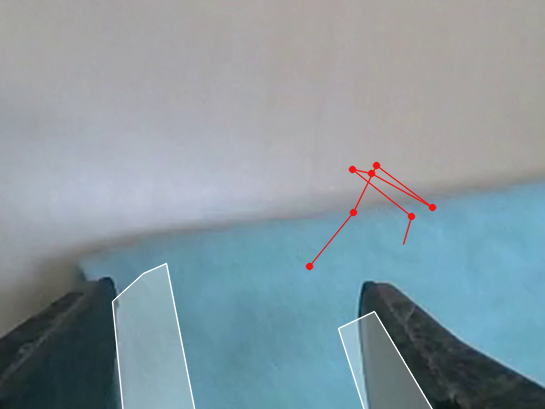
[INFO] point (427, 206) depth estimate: 26 cm
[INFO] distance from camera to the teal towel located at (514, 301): 28 cm
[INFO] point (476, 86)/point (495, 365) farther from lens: Point (476, 86)
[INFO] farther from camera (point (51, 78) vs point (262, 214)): Point (262, 214)
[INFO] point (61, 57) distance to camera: 20 cm
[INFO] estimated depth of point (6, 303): 19 cm
